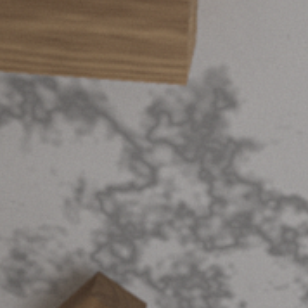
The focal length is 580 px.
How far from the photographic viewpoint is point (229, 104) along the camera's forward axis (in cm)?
25.9

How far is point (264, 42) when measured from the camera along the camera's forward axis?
0.800 feet

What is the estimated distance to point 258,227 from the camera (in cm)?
28.9

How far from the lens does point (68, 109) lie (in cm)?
27.2

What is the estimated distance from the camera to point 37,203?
29.9cm
